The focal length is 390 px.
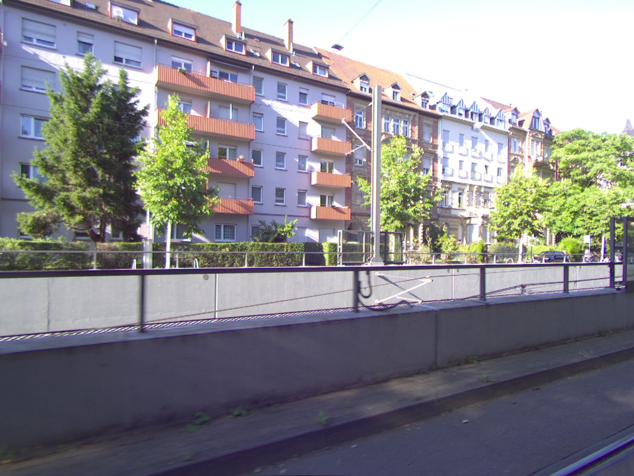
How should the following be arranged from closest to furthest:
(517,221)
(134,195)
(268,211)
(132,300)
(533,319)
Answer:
(533,319), (132,300), (134,195), (268,211), (517,221)

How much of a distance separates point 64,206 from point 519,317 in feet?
72.0

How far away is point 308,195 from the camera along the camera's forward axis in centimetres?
3455

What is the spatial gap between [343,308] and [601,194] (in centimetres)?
4210

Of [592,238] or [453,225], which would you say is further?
[592,238]

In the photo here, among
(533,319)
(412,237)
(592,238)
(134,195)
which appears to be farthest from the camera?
(592,238)

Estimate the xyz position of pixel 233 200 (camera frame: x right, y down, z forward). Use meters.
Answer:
(-6.43, -2.75, 29.78)

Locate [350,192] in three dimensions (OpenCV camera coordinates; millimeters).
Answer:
(3083, -4057, 36907)

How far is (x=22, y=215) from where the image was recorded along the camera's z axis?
65.2ft

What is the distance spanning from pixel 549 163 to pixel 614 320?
57.0 meters

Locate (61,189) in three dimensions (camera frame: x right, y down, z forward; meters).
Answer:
(-13.15, -2.39, 19.76)

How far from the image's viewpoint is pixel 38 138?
78.9 ft

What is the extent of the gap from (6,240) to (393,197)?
840 inches

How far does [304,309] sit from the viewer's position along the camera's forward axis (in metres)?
12.7

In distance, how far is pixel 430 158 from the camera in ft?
141

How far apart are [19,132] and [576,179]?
5637cm

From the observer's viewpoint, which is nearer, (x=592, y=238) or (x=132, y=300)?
(x=132, y=300)

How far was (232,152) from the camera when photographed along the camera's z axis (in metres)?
31.3

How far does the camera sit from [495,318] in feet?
16.0

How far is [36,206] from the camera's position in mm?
23964

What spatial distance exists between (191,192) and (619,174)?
51.1 meters

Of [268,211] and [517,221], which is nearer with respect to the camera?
[268,211]

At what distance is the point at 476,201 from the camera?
155 feet
